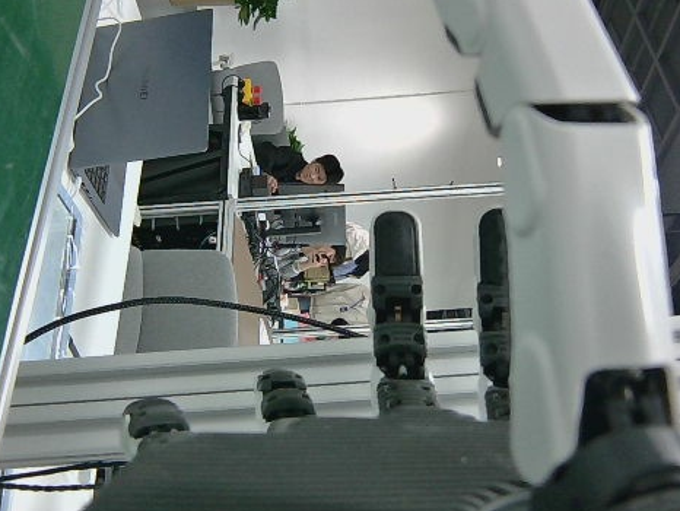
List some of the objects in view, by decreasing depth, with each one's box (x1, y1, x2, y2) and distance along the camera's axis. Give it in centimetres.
gray laptop: [73, 164, 127, 237], 117.0 cm
gray laptop: [70, 10, 212, 169], 109.5 cm

